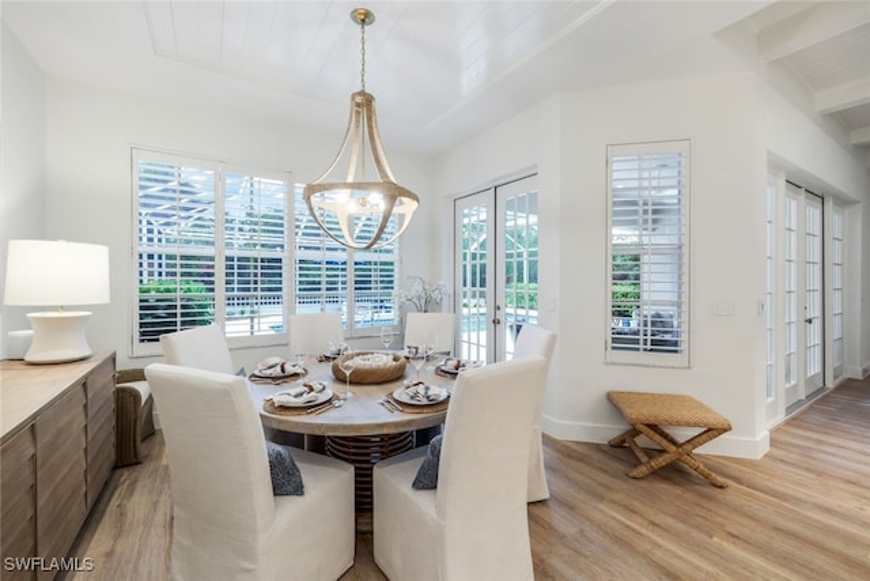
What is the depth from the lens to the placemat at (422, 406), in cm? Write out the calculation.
Edge pixels: (384, 402), (447, 405)
Actual span parallel to the image plane ≈ 28.5 cm
Apparent span = √((447 - 384)² + (405 - 402)²) = 63 px
Focal length ≈ 370 px
Distance from the camera = focal length · actual span / apparent span = 370 · 28.5 / 63 = 167.4 cm
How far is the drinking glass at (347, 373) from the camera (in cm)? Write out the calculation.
Edge pixels: (345, 351), (347, 400)
Actual span parallel to the image plane ≈ 25.9 cm
Apparent span = √((347 - 345)² + (400 - 351)²) = 49 px
Distance from the camera = focal length · actual span / apparent span = 370 · 25.9 / 49 = 195.6 cm
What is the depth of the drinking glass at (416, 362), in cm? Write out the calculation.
Edge pixels: (410, 346), (420, 380)
Actual span parallel to the image plane ≈ 23.3 cm
Apparent span = √((420 - 410)² + (380 - 346)²) = 35 px
Distance from the camera = focal length · actual span / apparent span = 370 · 23.3 / 35 = 246.3 cm
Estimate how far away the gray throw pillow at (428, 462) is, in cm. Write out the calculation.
Edge pixels: (436, 435), (426, 490)
Actual span parallel to the image plane ≈ 23.0 cm
Apparent span = √((436 - 426)² + (490 - 435)²) = 56 px
Distance from the camera = focal length · actual span / apparent span = 370 · 23.0 / 56 = 152.0 cm
